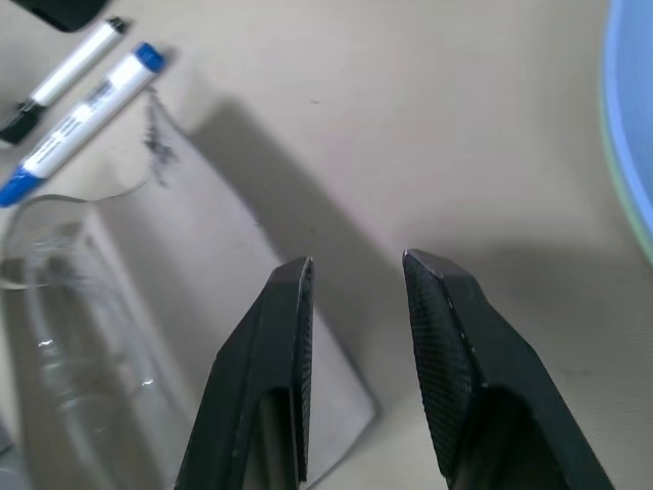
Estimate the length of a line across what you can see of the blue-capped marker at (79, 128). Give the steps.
True size: about 1.7 cm
Edges: (66, 116), (89, 138)
Apparent size = sqrt((89 - 66)^2 + (138 - 116)^2) = 32 px
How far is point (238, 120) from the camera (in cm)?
17.9
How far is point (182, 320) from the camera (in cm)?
15.6
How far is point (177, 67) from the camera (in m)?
0.206
